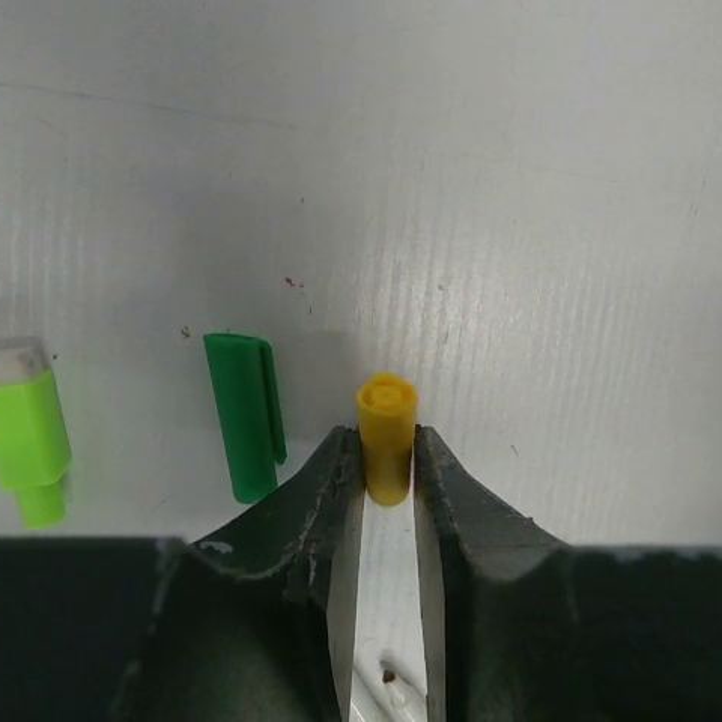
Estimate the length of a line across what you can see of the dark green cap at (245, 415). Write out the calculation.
Physical size ≈ 1.4 cm
Edge pixels: (220, 420), (279, 409)
Size in pixels = √((279 − 220)² + (420 − 409)²) = 60 px
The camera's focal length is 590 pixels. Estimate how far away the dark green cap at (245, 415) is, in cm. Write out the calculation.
Depth = focal length × physical size / size in pixels = 590 × 1.4 / 60 = 13.8 cm
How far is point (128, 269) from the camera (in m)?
0.131
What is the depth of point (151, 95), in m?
0.123
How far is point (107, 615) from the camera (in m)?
0.031
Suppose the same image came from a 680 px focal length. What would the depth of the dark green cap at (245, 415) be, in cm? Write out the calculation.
Depth = focal length × physical size / size in pixels = 680 × 1.4 / 60 = 15.9 cm
